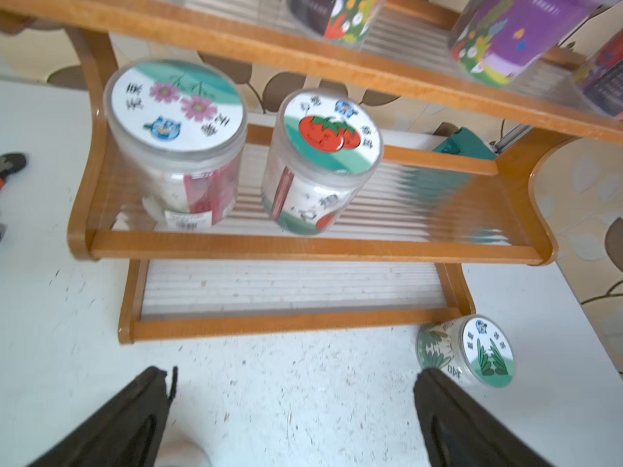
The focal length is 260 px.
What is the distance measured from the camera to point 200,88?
16.8 centimetres

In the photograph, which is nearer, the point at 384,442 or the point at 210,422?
the point at 210,422

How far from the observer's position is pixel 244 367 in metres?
0.320

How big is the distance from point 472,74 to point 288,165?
0.134 m

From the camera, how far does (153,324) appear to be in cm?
29.0

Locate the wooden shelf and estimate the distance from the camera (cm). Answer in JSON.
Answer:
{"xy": [304, 246], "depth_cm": 23.7}

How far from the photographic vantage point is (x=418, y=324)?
0.427m

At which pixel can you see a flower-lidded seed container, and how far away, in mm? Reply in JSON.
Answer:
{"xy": [176, 105], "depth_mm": 156}

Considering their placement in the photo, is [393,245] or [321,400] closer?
[393,245]

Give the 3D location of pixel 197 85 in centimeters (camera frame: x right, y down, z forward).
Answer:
(-7.6, -9.2, 16.8)

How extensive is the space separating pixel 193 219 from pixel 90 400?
0.231 m

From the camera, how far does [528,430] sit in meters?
0.410

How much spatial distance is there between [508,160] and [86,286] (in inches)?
22.46

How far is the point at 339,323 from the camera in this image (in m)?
0.365

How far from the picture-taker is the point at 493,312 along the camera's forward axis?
48.8 centimetres

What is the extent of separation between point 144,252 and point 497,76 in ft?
0.879

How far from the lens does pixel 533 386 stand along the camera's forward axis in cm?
44.7

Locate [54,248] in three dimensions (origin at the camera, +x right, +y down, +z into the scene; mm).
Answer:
(-322, 17, 304)

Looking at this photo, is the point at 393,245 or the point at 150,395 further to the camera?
the point at 393,245
